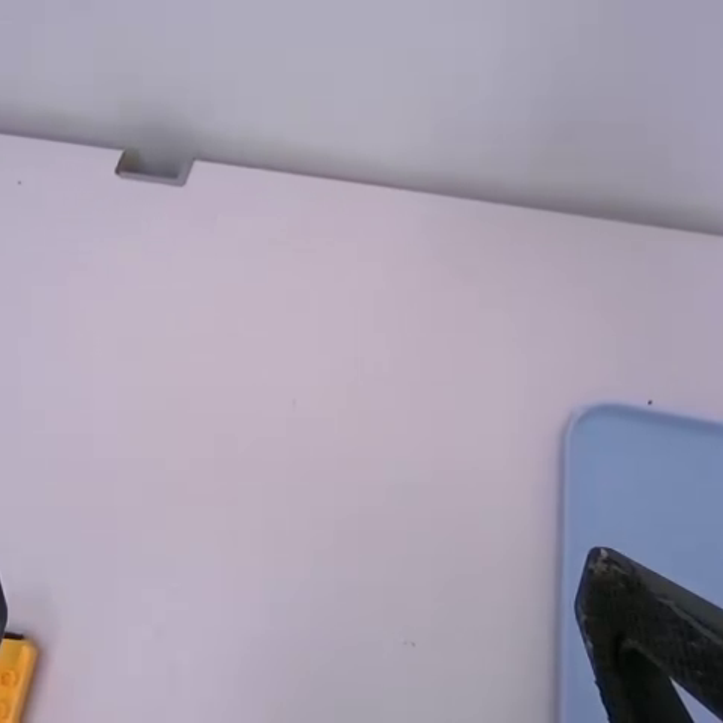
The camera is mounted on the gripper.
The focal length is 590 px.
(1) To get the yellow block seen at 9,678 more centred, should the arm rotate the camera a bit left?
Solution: yes
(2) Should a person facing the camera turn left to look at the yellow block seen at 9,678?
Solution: no
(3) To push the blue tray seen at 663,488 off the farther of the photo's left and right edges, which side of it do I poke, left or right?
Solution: right
